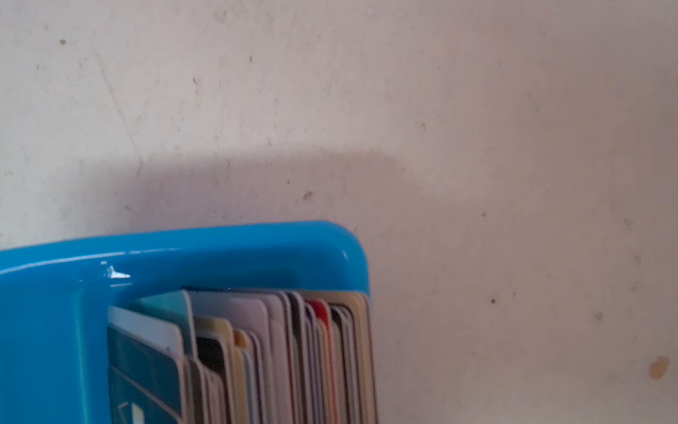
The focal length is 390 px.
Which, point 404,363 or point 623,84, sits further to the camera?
point 623,84

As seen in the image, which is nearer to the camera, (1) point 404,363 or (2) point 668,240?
(1) point 404,363

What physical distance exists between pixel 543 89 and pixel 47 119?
16.8cm

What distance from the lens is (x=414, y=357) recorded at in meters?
0.135

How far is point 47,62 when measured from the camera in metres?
0.117

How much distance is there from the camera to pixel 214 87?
0.128 m

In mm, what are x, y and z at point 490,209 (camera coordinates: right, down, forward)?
(49, 0, 146)

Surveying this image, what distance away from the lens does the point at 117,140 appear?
120mm

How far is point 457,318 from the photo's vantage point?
140 millimetres

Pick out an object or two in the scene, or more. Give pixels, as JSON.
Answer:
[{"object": "blue tray", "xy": [29, 374]}]

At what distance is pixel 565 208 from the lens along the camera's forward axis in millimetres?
152

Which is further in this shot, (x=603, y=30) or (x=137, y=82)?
(x=603, y=30)

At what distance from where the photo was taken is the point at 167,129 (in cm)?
12.4

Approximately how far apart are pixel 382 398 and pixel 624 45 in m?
0.140

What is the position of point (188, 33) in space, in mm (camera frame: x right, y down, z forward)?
(-51, -56, 128)

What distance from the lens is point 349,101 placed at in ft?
0.454

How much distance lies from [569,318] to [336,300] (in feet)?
0.321

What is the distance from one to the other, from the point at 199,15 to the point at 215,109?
30 mm
